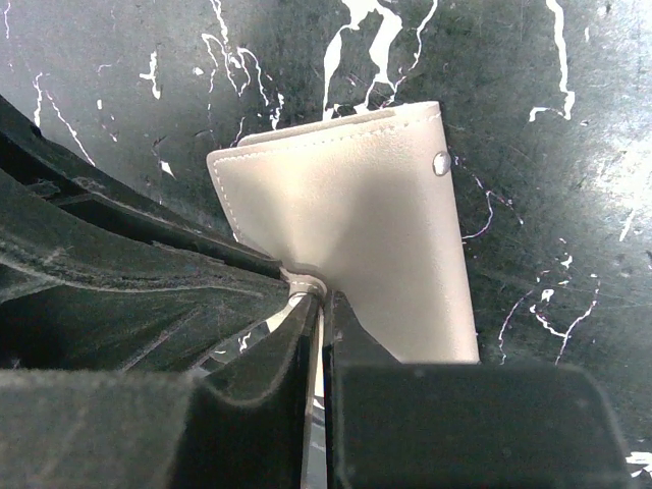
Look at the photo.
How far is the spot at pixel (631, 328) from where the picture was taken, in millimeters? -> I'd estimate 133 millimeters.
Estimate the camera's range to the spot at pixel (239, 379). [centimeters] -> It's roughly 7.5 centimeters from the lens.
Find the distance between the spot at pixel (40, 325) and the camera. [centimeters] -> 9.1 centimeters from the camera.
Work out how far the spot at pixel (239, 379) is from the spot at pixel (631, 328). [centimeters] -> Looks like 12.5 centimeters.
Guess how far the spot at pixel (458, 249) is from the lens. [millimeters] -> Maybe 137 millimeters.
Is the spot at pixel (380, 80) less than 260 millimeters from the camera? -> Yes.
